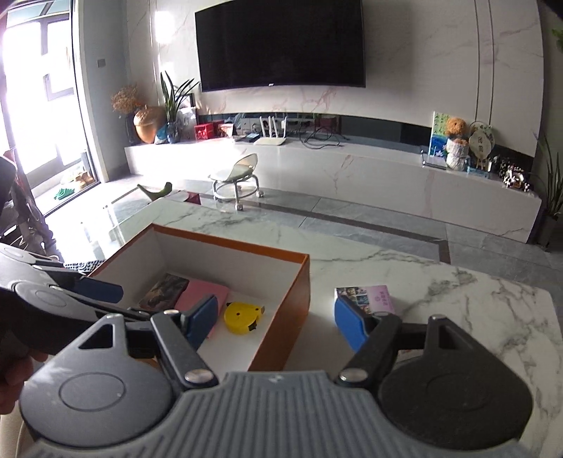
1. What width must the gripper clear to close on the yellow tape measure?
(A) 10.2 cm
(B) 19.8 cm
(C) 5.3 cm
C
